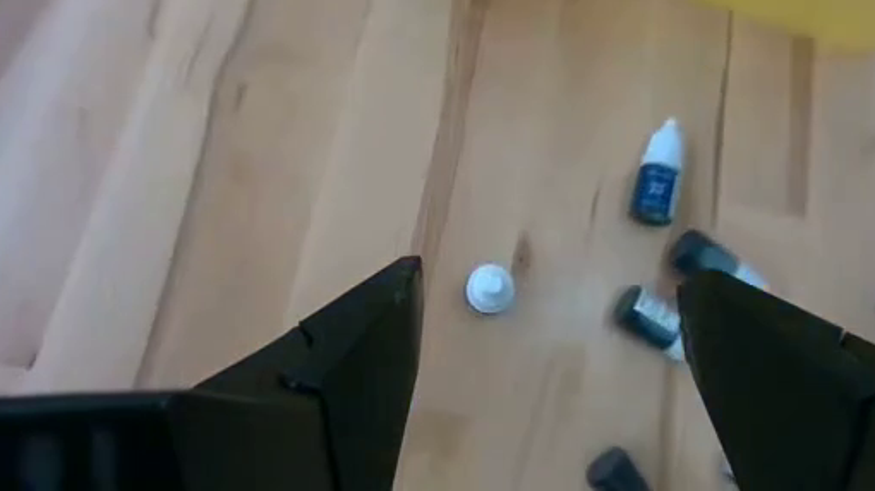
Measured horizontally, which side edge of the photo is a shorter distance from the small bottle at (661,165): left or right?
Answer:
right
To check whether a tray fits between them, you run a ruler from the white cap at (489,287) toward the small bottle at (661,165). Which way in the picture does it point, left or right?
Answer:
right
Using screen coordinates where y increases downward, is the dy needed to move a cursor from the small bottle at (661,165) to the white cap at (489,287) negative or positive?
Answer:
positive
